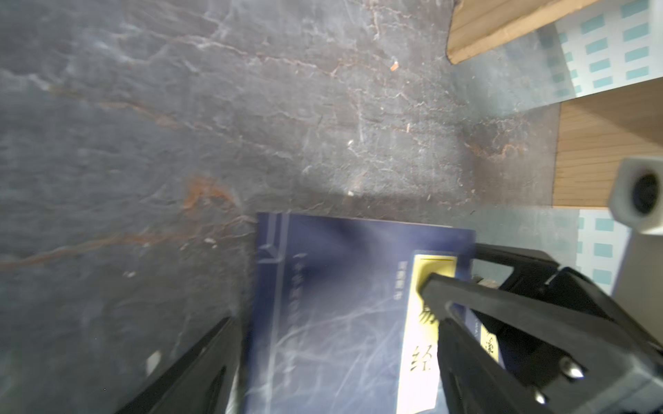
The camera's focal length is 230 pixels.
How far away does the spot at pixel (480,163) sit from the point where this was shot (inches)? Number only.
9.4
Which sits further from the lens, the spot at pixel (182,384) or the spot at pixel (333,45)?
spot at pixel (333,45)
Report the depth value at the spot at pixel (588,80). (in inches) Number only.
21.6
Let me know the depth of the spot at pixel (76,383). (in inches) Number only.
2.8
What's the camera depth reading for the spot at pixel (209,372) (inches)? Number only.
3.0
